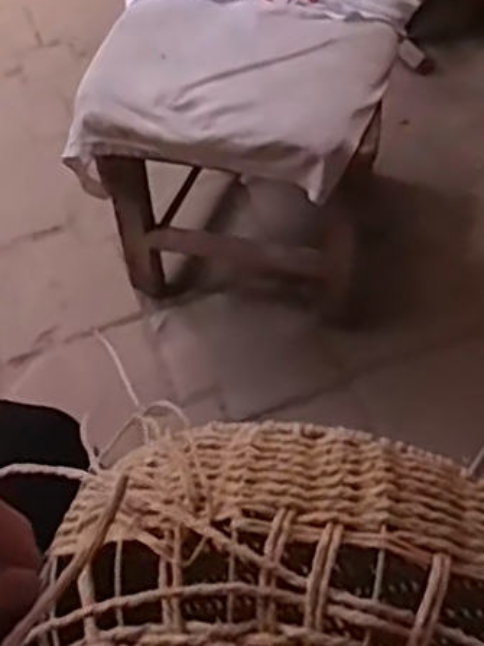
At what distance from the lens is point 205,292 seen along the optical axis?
1.218 m

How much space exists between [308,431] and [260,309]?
2.389 feet

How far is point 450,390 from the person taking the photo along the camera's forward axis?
103.7cm

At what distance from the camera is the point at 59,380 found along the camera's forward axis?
3.683ft

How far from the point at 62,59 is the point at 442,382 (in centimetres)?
97.0

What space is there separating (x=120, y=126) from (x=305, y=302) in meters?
0.390

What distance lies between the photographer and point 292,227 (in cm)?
125.1

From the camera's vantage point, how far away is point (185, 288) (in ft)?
3.992

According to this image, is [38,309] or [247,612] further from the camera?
[38,309]

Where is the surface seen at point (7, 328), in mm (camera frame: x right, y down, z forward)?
(-316, 6, 1167)

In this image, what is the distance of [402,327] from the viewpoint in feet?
3.682

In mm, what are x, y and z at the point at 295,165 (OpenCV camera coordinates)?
(56, -165, 886)

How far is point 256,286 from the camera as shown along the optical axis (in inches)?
46.66

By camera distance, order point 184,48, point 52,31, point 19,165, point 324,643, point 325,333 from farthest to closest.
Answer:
1. point 52,31
2. point 19,165
3. point 325,333
4. point 184,48
5. point 324,643

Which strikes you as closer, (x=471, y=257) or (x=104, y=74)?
(x=104, y=74)

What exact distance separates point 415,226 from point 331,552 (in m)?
0.907

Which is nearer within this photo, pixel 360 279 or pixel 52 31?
pixel 360 279

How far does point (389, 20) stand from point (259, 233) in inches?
15.75

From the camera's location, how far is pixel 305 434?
1.486 feet

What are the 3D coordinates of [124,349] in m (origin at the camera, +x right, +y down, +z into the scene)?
(-0.153, 0.032, 1.132)

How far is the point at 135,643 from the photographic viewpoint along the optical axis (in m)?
0.411

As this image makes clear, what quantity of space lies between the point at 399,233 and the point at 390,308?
144mm

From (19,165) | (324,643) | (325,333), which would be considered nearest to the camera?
(324,643)
